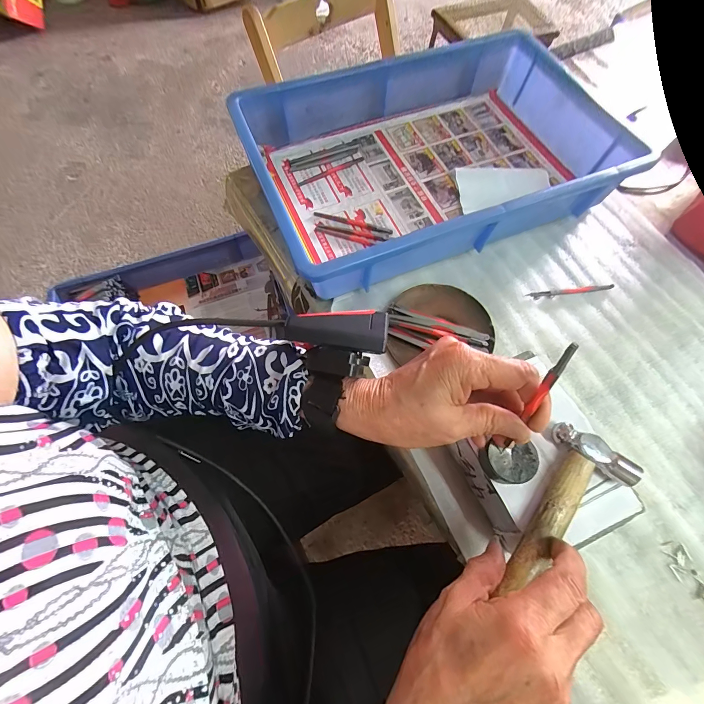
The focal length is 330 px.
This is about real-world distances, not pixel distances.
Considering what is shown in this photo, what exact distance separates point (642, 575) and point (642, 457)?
101 millimetres

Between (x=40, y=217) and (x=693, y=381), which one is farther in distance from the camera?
(x=40, y=217)

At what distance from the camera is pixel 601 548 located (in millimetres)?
294

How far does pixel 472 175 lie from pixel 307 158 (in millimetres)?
226

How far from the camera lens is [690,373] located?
0.35 meters

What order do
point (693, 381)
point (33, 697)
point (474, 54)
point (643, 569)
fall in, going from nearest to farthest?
point (33, 697), point (643, 569), point (693, 381), point (474, 54)

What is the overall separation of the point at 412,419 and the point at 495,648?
0.402 ft

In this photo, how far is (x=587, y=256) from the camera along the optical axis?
411 mm

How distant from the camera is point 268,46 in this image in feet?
2.42

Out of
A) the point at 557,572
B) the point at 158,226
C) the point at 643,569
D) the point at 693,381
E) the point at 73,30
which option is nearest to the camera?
the point at 557,572

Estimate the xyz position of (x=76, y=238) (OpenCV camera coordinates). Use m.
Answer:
(-0.908, -0.376, 1.099)

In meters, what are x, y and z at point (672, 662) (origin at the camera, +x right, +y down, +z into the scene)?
(0.254, 0.246, 0.264)

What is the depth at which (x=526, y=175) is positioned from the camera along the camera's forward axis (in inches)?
17.90

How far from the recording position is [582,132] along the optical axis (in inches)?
17.12

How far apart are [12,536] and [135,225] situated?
4.022 ft

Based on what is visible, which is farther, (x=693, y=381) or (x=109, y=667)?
(x=693, y=381)

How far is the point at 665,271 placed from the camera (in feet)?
1.32

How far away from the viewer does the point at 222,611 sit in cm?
23.5

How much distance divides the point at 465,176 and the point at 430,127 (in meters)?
0.11

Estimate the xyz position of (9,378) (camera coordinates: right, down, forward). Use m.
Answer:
(-0.187, 0.014, 0.182)

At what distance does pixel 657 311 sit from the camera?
380 mm

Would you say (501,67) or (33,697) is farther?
(501,67)

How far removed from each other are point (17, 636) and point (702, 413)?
53.2 centimetres
